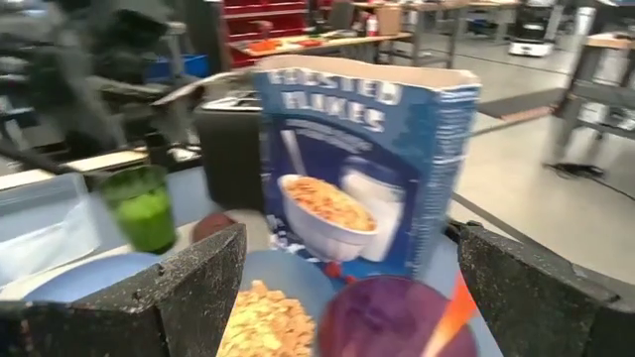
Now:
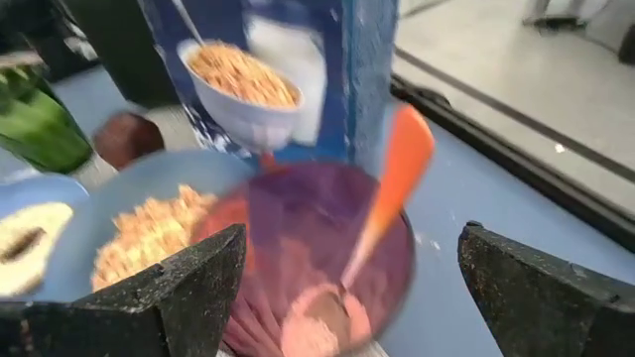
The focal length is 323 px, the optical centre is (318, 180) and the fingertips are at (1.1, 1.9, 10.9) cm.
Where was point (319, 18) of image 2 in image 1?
[403, 180]
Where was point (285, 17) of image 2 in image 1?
[375, 174]
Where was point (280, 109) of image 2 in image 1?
[357, 231]
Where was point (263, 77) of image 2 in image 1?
[348, 207]
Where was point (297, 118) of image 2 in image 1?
[369, 239]
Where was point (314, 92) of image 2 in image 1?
[387, 224]
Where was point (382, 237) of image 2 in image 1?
[448, 344]
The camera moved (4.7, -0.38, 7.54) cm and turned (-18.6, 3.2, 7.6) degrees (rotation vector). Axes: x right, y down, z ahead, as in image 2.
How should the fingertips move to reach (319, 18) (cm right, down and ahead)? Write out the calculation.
Match in image 1: (403, 180)
Lens distortion: small
With the camera's turn undone = (403, 180) rotated by (18.6, -3.2, -7.6) degrees = (380, 61)
Shift in x = 380 - 319 = 61 px
Pixels from centre = 380 - 318 = 62 px
Depth = (focal length * move right - pixels from centre * move ahead) / shift = (323 * 4.7 - 62 * 7.54) / 61 = (1518.1 - 467.48) / 61 = 1050.62 / 61 = 17.2 cm
Right of the camera = (x - centre x) * depth / focal length = (319 - 318) * 17.2 / 323 = 0.1 cm
Down from the camera = (y - centre y) * depth / focal length = (18 - 180) * 17.2 / 323 = -8.6 cm
From the fingertips = (right, down, depth) - fingertips = (0.1, -8.6, 17.2) - (1.1, 1.9, 10.9) = (-1.0, -10.5, 6.3) cm
Between the fingers? no
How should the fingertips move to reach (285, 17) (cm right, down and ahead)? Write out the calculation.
Match in image 1: (375, 174)
Lens distortion: small
With the camera's turn undone = (375, 174) rotated by (18.6, -3.2, -7.6) degrees = (351, 58)
Shift in x = 351 - 285 = 66 px
Pixels from centre = 351 - 318 = 33 px
Depth = (focal length * move right - pixels from centre * move ahead) / shift = (323 * 4.7 - 33 * 7.54) / 66 = (1518.1 - 248.82) / 66 = 1269.28 / 66 = 19.2 cm
Right of the camera = (x - centre x) * depth / focal length = (285 - 318) * 19.2 / 323 = -2.0 cm
Down from the camera = (y - centre y) * depth / focal length = (17 - 180) * 19.2 / 323 = -9.7 cm
From the fingertips = (right, down, depth) - fingertips = (-2.0, -9.7, 19.2) - (1.1, 1.9, 10.9) = (-3.1, -11.6, 8.3) cm
Between the fingers? no
